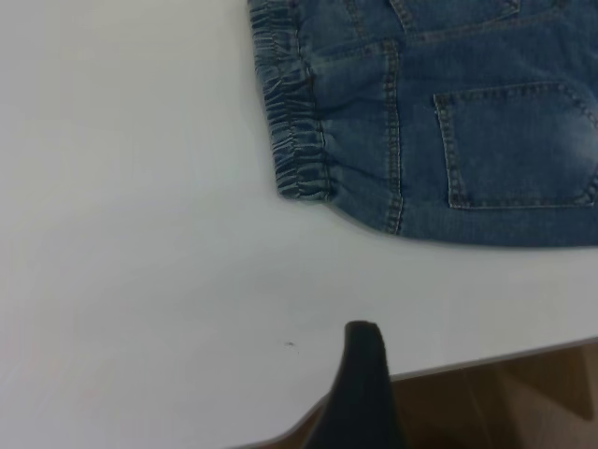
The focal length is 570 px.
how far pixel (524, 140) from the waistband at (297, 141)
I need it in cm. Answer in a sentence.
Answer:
The 3D distance between pixel (524, 140) and the waistband at (297, 141) comes to 18 cm.
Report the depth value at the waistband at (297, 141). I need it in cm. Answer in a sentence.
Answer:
The waistband at (297, 141) has a depth from the camera of 46 cm.
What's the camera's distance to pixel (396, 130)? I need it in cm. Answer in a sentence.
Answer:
Seen from the camera, pixel (396, 130) lies at a depth of 46 cm.
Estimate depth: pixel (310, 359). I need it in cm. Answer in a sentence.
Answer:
The z-distance from the camera to pixel (310, 359) is 41 cm.
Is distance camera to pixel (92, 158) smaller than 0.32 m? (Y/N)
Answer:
N
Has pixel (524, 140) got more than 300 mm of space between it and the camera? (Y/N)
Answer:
Y
